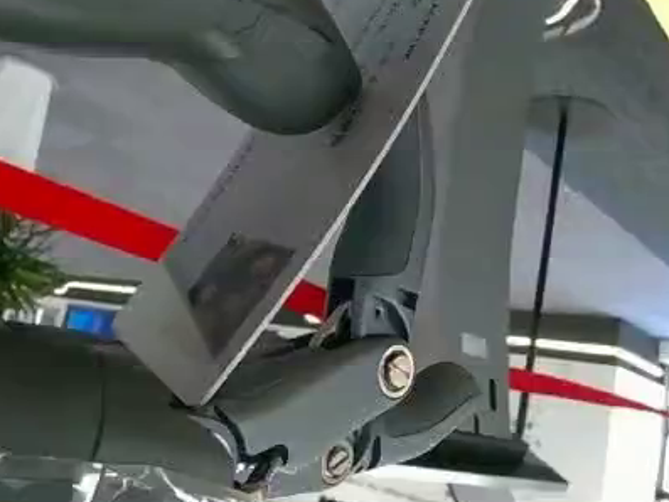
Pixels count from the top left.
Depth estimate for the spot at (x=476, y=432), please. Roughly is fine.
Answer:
Estimated at 1.05 meters.
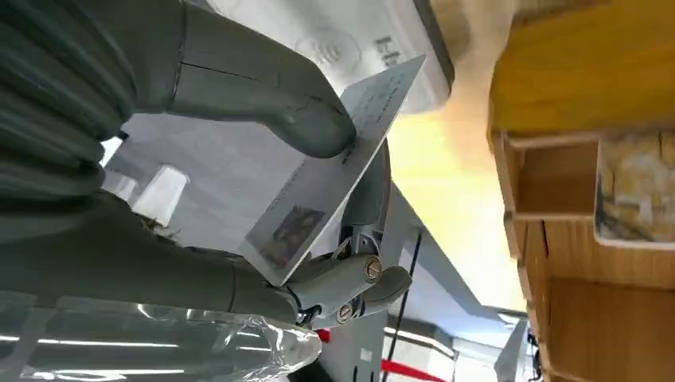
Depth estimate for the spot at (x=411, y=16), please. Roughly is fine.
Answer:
Estimated at 0.14 meters.
